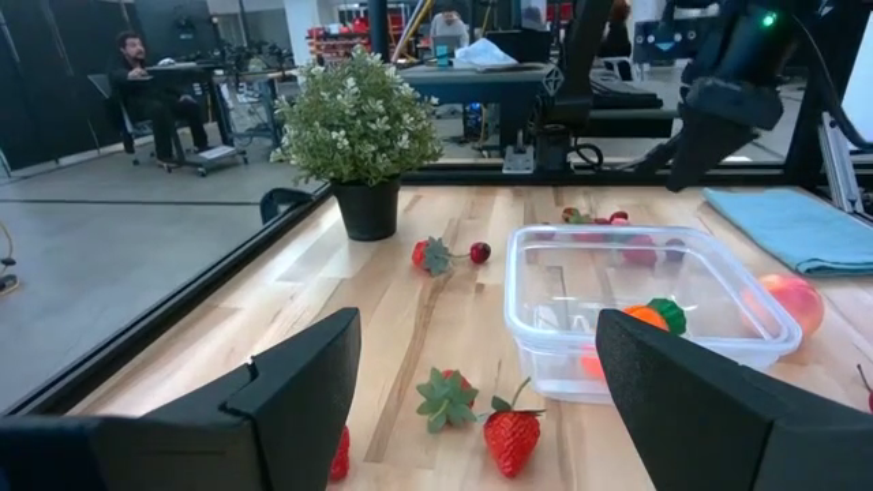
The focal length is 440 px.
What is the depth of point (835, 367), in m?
0.312
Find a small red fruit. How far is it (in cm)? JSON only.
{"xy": [480, 250], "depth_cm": 47.8}
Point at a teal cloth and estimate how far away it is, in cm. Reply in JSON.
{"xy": [816, 239], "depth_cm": 45.8}
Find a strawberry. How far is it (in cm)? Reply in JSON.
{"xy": [510, 430], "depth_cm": 25.4}
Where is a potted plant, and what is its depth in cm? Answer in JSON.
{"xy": [359, 138], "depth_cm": 46.9}
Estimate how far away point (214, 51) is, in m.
3.532
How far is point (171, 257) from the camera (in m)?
2.201
